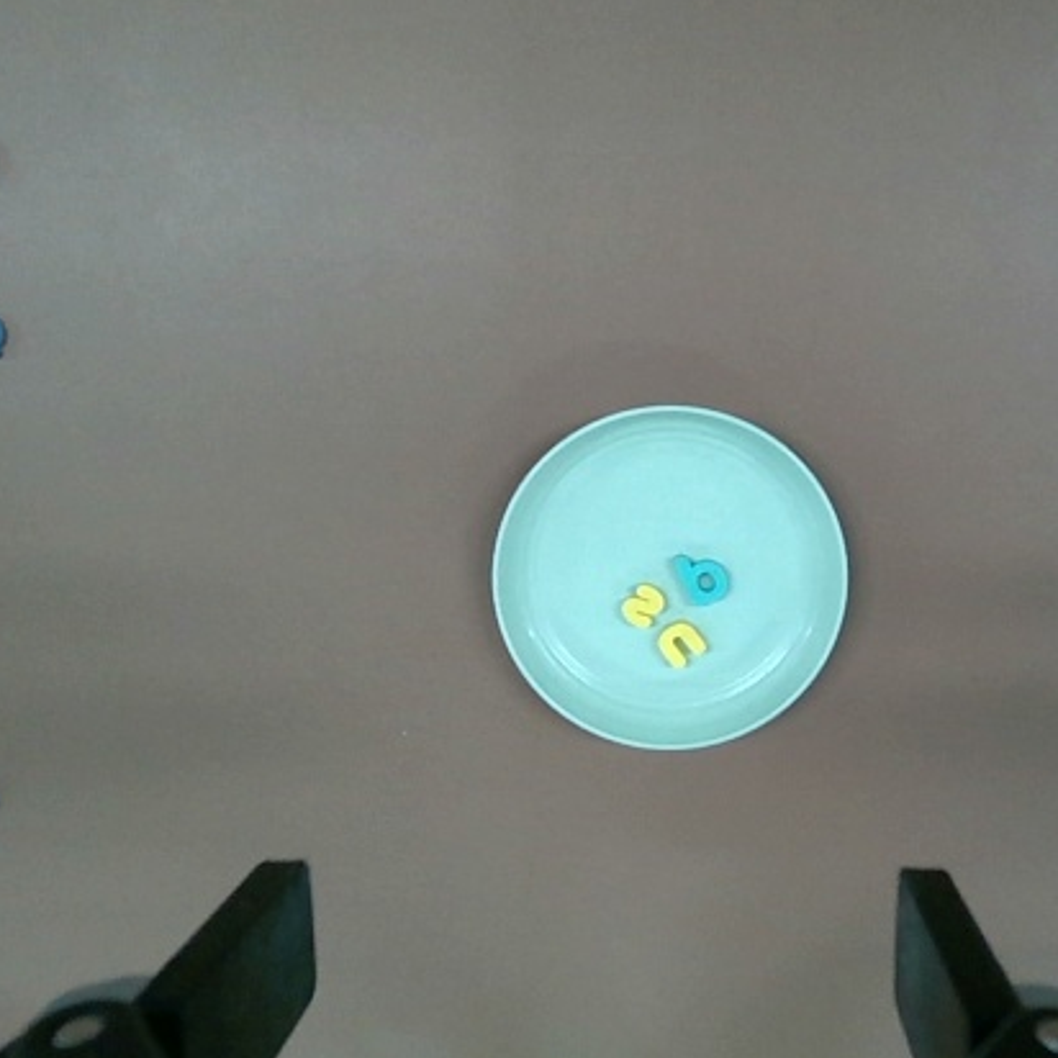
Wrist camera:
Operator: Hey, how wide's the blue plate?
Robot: 19.8 centimetres
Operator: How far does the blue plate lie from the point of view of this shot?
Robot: 57.6 centimetres
